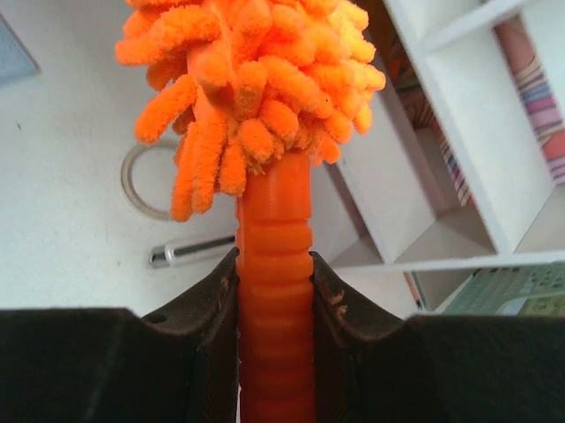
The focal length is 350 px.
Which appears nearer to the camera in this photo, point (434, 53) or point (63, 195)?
point (434, 53)

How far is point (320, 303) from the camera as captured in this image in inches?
3.66

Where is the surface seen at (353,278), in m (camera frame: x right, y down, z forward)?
(0.105, 0.101, 0.524)

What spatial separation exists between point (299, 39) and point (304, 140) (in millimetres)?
27

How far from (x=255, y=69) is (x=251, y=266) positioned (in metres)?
0.056

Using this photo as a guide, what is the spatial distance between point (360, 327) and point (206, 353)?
30 millimetres

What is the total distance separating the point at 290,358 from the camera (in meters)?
0.105

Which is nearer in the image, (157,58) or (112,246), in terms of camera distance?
(157,58)

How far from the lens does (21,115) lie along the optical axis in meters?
0.330

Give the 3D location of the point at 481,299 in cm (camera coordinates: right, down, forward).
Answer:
(35.4, 15.6, 62.0)

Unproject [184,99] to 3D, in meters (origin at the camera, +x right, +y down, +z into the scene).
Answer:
(-0.027, -0.031, 0.097)

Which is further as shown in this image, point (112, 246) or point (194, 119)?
point (112, 246)

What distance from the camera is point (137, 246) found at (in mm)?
364

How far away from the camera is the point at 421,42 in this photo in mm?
274

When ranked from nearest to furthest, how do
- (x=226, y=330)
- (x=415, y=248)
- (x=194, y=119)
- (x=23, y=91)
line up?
(x=226, y=330) → (x=194, y=119) → (x=23, y=91) → (x=415, y=248)

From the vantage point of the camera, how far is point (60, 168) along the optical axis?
13.37 inches

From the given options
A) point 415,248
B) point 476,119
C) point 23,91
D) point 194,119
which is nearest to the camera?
point 194,119

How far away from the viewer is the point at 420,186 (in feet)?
1.484

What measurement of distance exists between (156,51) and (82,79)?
338 millimetres

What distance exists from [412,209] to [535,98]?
0.359 metres

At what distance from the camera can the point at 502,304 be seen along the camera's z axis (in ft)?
1.907

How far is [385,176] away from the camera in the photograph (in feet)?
1.366
